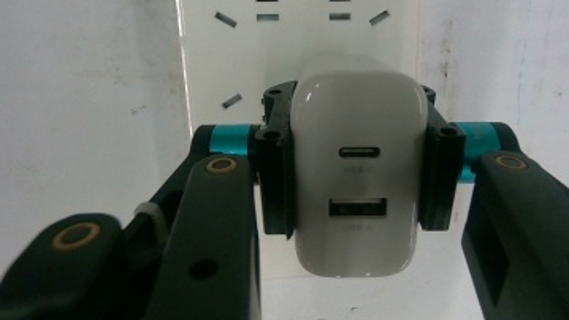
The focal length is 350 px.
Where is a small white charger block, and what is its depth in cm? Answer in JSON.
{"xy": [358, 105], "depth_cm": 8.2}
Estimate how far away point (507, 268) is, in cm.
6.0
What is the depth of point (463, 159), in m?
0.080
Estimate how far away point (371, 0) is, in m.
0.121
